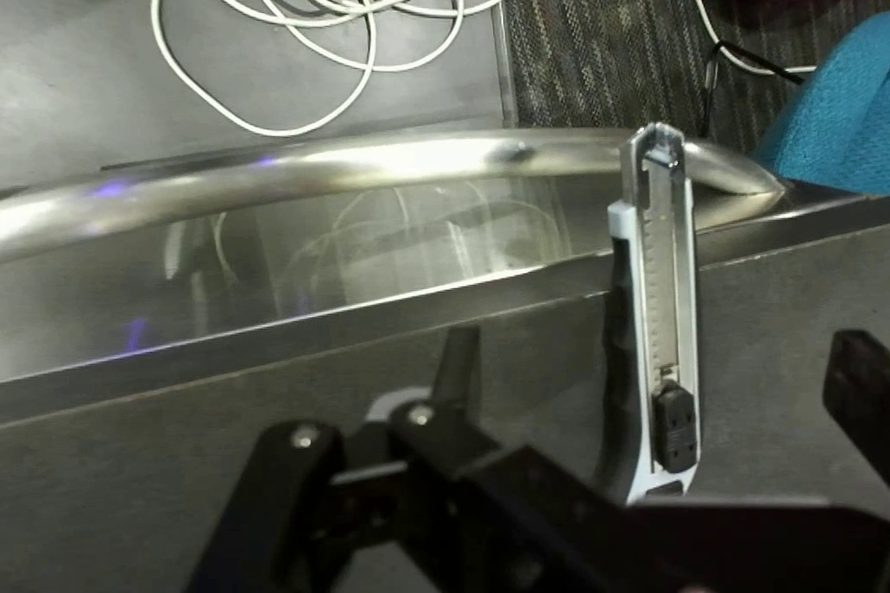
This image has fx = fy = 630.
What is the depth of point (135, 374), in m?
0.213
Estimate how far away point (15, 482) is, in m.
0.196
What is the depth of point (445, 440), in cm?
10.6
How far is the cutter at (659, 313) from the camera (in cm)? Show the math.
Physical size ≈ 3.6 cm
Endpoints: (605, 311), (697, 315)
Size in pixels = √((697 − 605)² + (315 − 311)²) = 92 px
Distance = focal length × physical size / size in pixels = 630 × 3.6 / 92 = 24.7 cm
